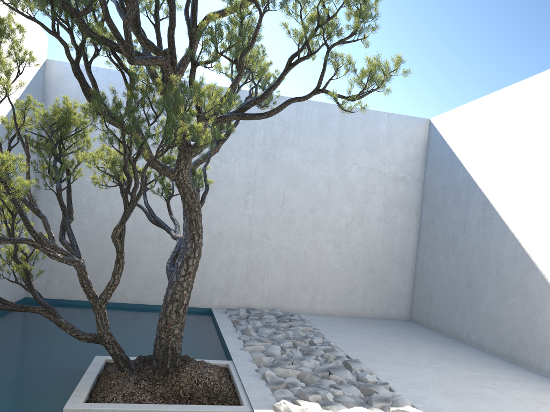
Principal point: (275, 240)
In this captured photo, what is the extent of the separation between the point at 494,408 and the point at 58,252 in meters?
2.90

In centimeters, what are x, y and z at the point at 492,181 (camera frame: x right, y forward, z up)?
(230, 504, 63)

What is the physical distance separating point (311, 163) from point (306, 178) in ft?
0.69

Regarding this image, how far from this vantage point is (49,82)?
17.9 feet

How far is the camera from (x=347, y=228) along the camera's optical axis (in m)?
6.25

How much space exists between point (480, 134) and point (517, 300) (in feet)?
6.34

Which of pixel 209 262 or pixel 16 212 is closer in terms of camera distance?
pixel 16 212

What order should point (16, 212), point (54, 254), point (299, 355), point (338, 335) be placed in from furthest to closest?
point (338, 335), point (299, 355), point (16, 212), point (54, 254)

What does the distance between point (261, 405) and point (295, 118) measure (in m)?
4.18

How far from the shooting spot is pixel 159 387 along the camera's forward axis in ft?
9.10

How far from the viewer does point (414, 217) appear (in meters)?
6.44

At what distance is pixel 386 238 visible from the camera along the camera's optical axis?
6374 millimetres

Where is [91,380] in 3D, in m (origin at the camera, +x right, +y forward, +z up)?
(-1.14, 2.94, -0.87)

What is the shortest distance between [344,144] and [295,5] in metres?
4.19

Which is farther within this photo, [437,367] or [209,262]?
[209,262]

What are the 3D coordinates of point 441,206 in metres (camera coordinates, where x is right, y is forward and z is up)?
(2.09, 5.95, 0.43)

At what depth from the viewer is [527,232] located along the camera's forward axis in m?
4.47

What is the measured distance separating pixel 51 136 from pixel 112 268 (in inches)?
108

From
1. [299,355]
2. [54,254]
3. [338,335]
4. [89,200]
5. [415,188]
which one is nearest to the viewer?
[54,254]

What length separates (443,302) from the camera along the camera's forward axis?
5716mm

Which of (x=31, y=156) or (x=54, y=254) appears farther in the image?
(x=31, y=156)

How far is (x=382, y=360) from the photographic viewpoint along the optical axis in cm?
411

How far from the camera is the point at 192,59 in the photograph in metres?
2.47
